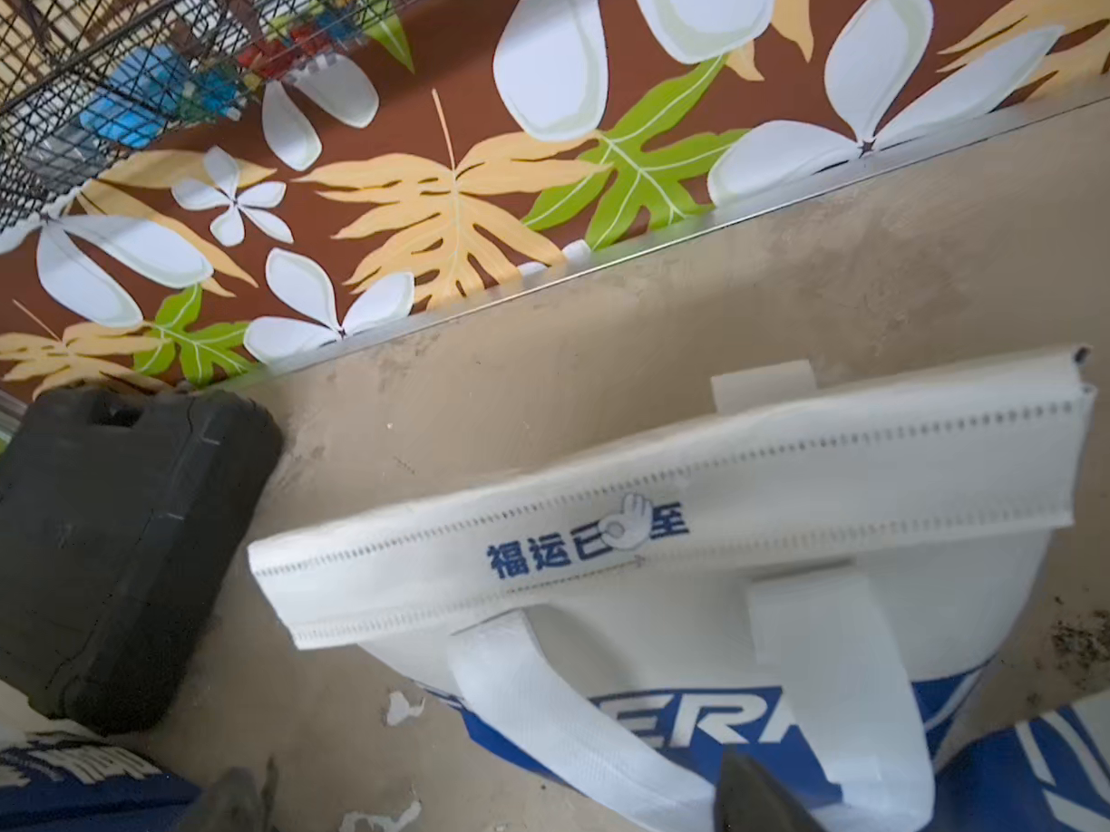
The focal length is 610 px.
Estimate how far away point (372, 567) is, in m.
0.168
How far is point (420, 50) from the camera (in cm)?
42.5
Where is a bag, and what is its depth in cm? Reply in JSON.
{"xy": [808, 546], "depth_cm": 14.2}
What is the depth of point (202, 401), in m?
0.555
